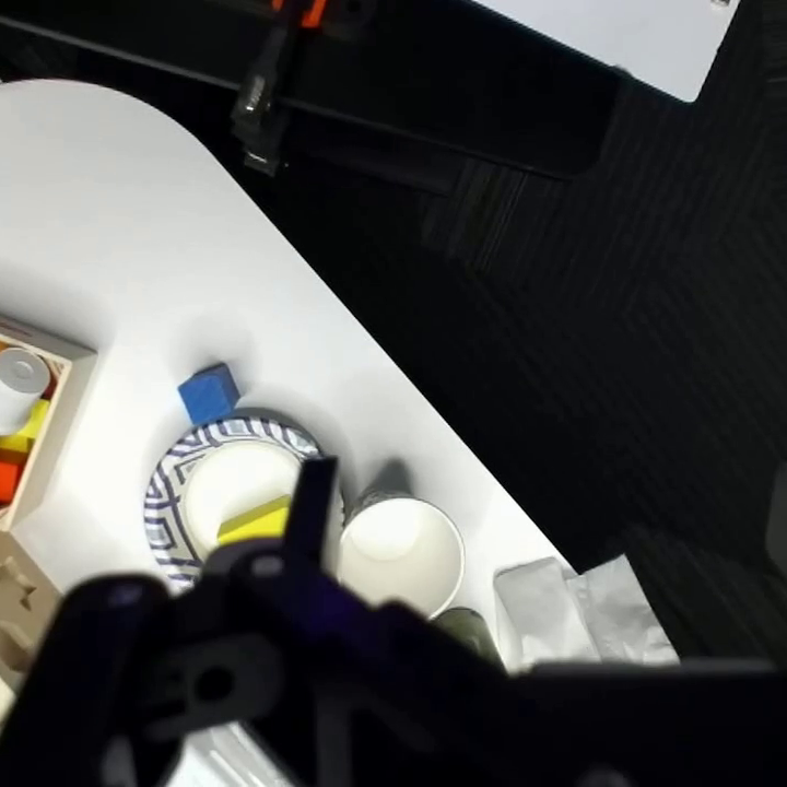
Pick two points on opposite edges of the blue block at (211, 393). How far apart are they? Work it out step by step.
Actual size ≈ 3.9 cm
Endpoints: (184, 405), (234, 385)
Size in the image = √((234 − 184)² + (405 − 385)²) = 54 px
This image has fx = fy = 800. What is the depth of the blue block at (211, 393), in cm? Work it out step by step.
Depth = focal length × actual size / size in the image = 800 × 3.9 / 54 = 57.8 cm
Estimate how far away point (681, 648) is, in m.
1.575
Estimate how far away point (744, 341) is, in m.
1.495
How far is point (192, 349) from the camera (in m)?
0.629
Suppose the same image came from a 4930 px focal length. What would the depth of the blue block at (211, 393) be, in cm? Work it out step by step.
Depth = focal length × actual size / size in the image = 4930 × 3.9 / 54 = 356.1 cm
